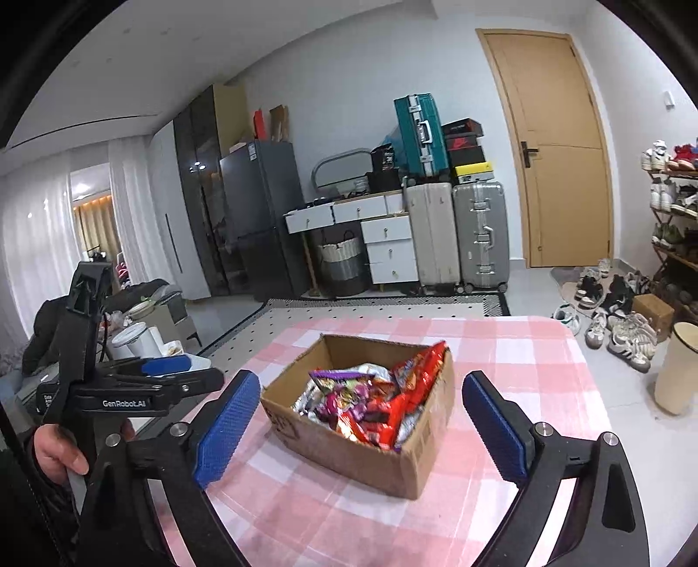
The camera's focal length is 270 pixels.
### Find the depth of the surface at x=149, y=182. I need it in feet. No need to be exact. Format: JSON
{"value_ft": 9}

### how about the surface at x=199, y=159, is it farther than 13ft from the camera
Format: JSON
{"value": false}

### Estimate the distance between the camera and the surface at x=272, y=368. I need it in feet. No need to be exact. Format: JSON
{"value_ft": 2}

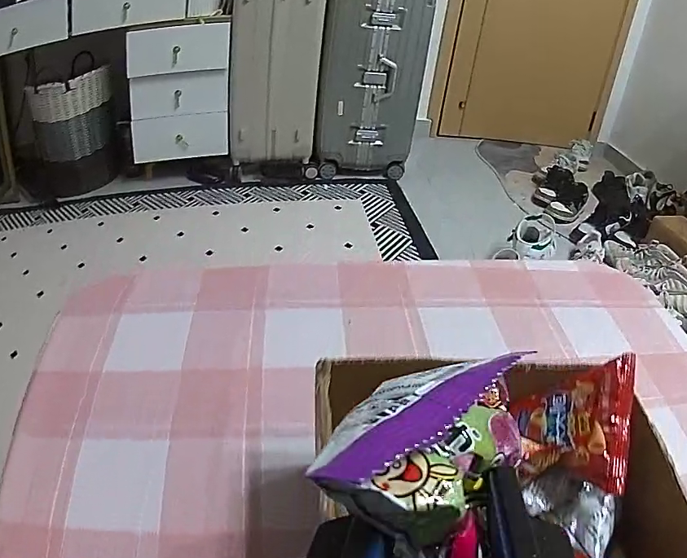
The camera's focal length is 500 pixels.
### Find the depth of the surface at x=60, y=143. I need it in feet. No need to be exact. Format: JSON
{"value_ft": 6}

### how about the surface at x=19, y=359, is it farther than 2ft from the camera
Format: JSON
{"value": true}

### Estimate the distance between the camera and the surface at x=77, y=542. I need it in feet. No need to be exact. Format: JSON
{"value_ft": 1}

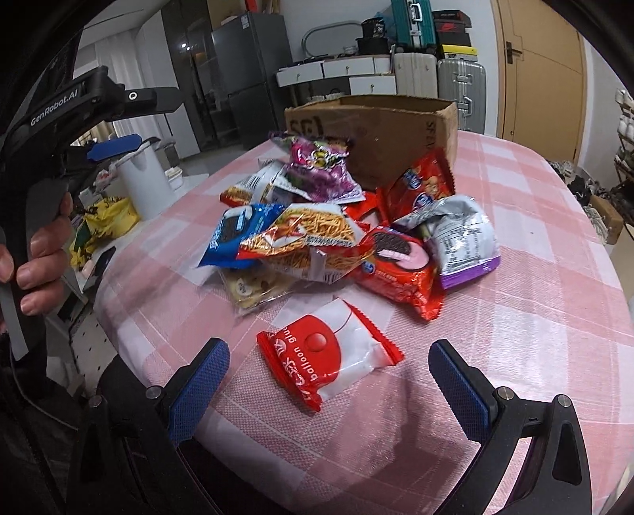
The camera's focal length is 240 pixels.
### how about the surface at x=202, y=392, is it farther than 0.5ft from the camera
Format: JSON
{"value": false}

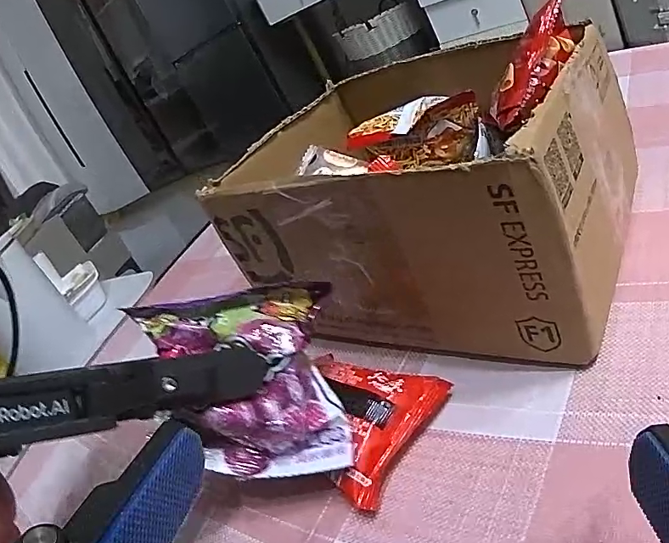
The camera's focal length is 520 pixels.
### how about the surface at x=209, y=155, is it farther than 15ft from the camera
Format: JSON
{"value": false}

